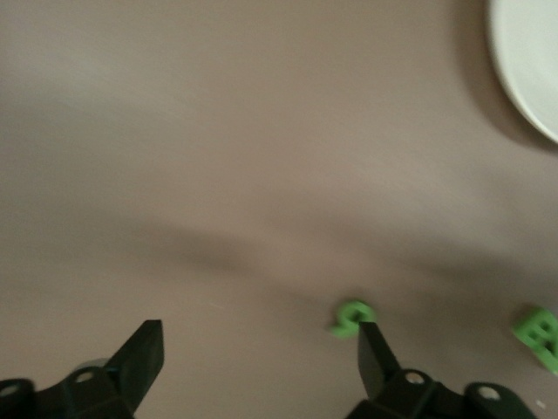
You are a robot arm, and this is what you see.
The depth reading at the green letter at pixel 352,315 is 26.1cm.
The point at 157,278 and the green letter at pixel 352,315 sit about 15.0cm from each other.
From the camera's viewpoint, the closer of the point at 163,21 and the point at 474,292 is the point at 163,21.
